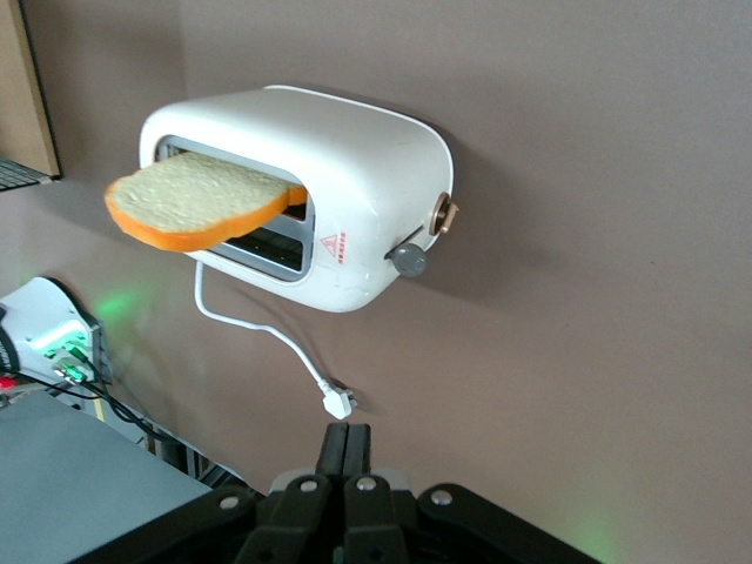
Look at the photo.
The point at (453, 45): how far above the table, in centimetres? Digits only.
0.0
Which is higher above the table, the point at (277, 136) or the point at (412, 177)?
point at (277, 136)
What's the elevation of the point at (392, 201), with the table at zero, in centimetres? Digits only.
13.8
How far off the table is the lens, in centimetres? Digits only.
41.2
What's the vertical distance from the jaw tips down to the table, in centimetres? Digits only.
31.3
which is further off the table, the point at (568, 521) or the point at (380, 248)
point at (380, 248)
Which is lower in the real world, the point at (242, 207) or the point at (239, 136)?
point at (239, 136)
